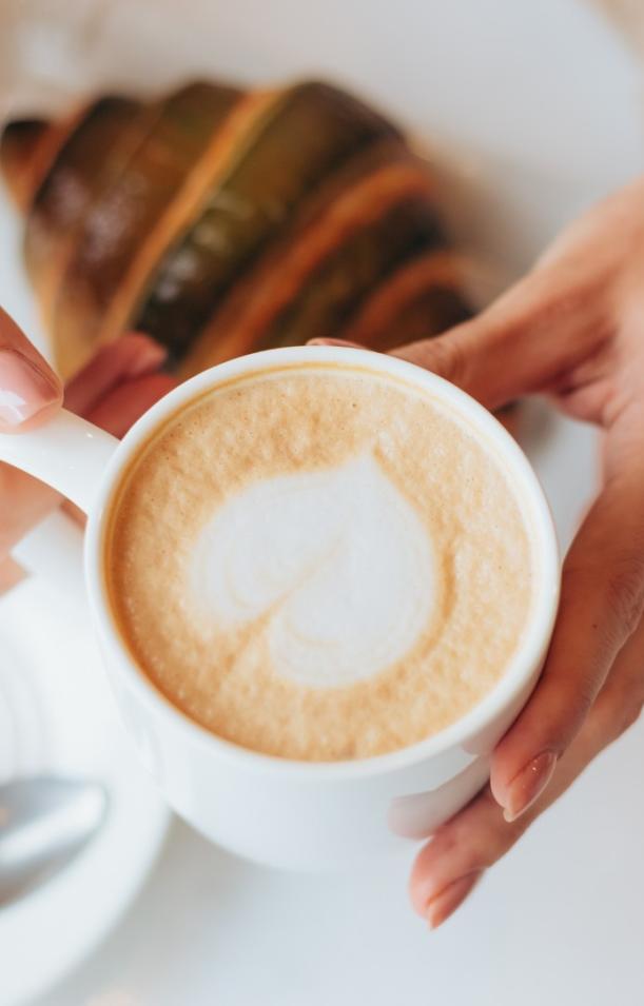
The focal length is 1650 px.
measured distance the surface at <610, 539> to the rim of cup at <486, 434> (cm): 6.7
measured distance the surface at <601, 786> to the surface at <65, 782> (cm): 14.1
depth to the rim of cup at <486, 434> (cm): 32.5
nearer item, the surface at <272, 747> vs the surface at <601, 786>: surface at <272, 747>
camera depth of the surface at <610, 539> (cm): 37.8
